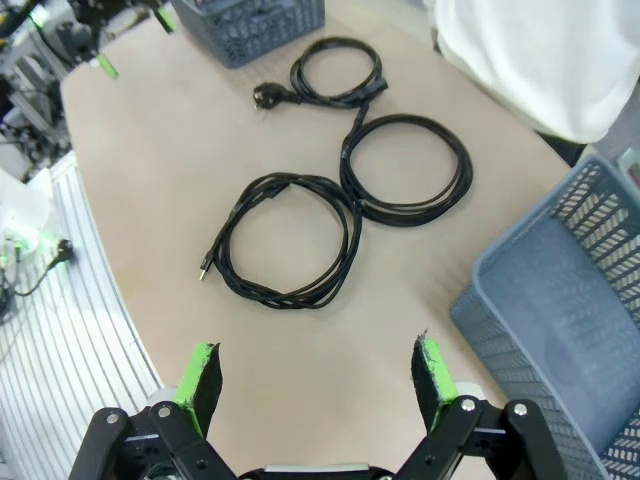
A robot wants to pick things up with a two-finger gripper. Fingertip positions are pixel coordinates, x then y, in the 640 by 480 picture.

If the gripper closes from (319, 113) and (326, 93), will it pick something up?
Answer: Yes

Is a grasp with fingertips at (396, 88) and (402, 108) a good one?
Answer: No

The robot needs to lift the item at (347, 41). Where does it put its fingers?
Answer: [[312, 110], [319, 87]]

